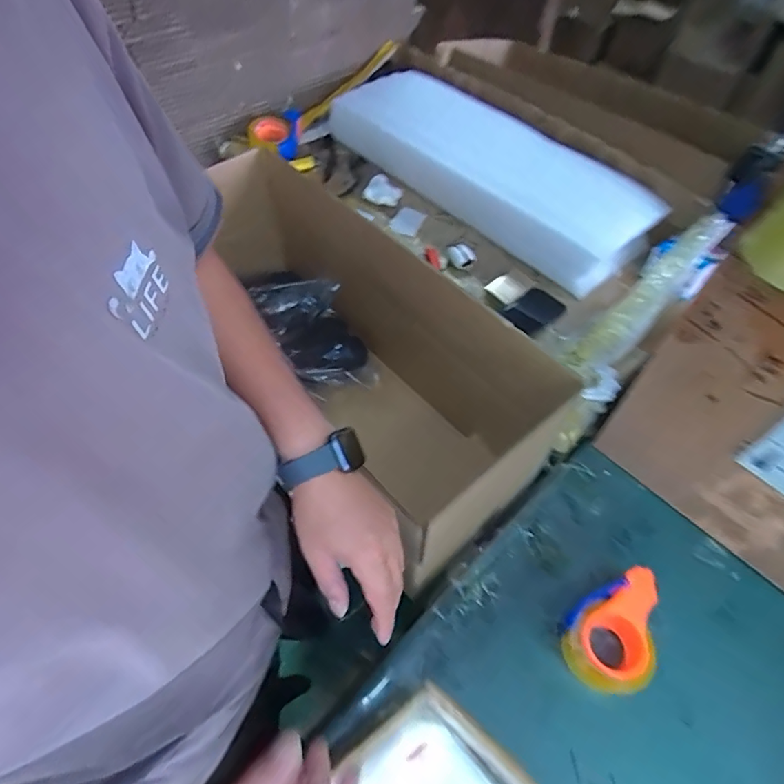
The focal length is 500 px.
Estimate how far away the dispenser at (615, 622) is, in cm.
68.4
